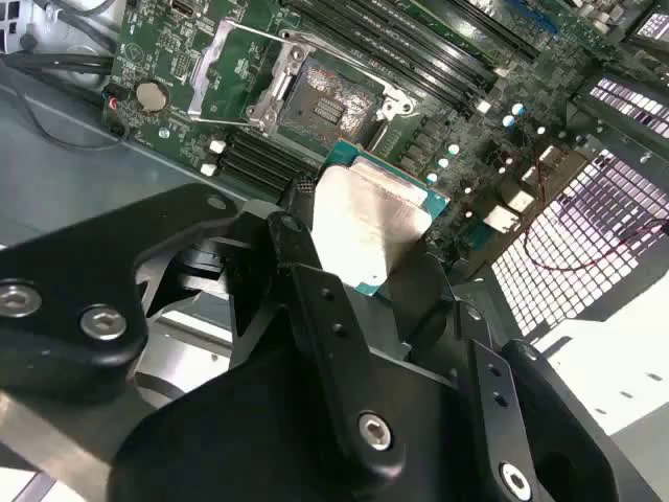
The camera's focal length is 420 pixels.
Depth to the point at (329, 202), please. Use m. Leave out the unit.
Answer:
0.142
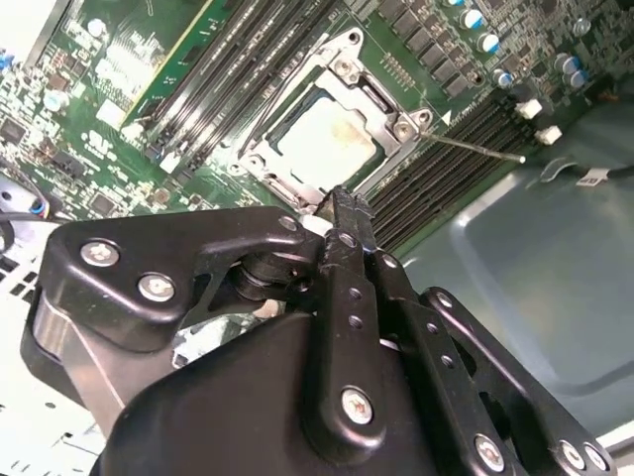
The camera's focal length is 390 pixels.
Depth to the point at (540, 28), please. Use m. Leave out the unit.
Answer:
0.191
